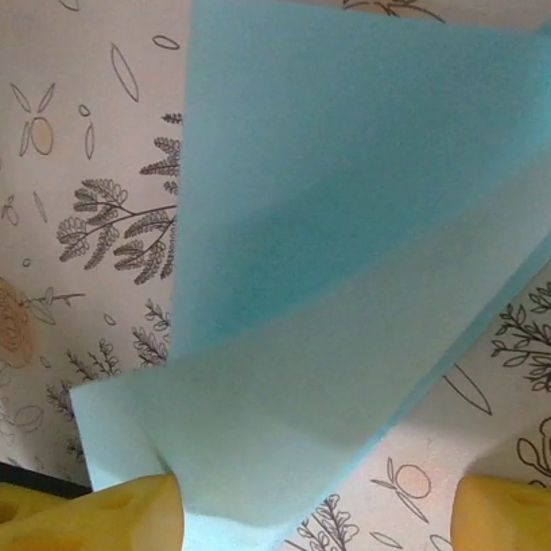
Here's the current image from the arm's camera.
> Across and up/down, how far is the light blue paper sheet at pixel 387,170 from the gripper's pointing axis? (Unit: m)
0.010 to the right, 0.055 up
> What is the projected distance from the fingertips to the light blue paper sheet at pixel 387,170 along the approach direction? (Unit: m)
0.013
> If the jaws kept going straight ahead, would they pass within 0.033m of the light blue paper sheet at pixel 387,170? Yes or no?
no
